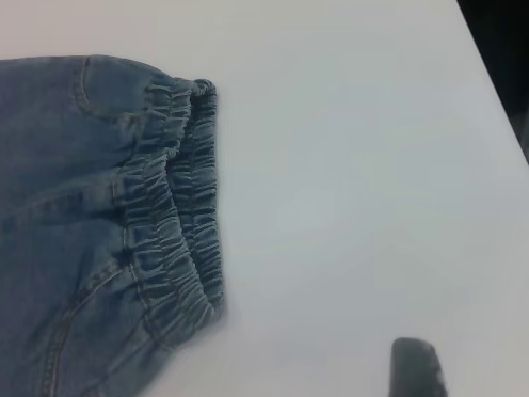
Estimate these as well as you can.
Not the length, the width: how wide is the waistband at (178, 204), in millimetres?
67 mm
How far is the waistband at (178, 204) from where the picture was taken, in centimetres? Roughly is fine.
49 cm
